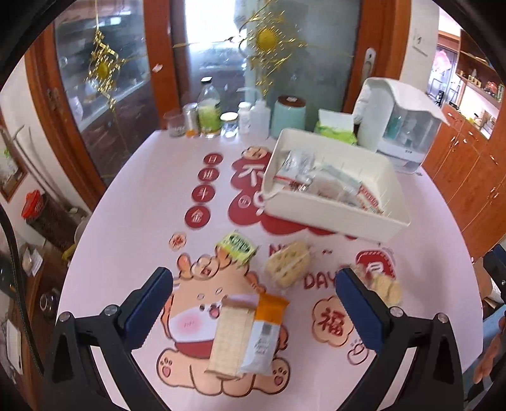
Tell me: the white covered appliance or the yellow puffed-rice bag, which is nearer the camera?
yellow puffed-rice bag
Compare the teal canister with the green packet at pixel 236,247: which one is closer to the camera?
green packet
open gripper how much for the green packet at pixel 236,247? Measure in meters.
0.042
Which is closer: the white bin, the tissue pack at pixel 335,126?
white bin
What's the camera's distance to the pale puffed-rice bar? Measure in meters.
0.303
Roughly how far is the wafer pack at pixel 231,338 from the green packet at pixel 236,247 in the actual scene? Measure in meters.
0.156
